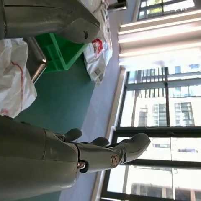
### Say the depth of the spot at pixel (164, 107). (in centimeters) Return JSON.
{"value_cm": 319.9}

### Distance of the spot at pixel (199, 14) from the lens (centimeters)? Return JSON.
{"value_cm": 307.7}

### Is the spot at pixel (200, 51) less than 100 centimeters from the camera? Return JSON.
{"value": false}

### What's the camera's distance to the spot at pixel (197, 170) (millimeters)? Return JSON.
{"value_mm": 2326}

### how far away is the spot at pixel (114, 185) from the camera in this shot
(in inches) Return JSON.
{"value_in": 99.5}

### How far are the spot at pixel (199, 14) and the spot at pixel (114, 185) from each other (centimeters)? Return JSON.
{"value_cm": 310.0}

